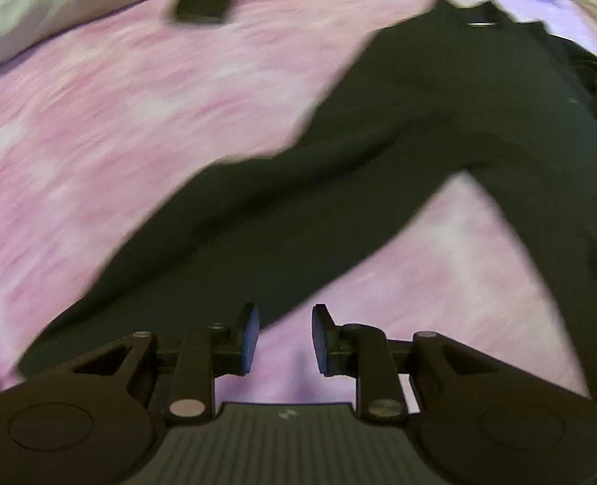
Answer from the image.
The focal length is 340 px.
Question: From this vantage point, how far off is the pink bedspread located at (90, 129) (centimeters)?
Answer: 24.9

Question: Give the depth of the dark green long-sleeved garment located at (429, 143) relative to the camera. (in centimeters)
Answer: 27.5

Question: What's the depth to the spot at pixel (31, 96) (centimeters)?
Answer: 25.3

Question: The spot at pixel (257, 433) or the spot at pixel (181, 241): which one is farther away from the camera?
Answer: spot at pixel (181, 241)

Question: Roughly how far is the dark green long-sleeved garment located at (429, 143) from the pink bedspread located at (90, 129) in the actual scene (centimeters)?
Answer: 30.5

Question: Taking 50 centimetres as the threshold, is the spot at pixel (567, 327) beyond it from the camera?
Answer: no

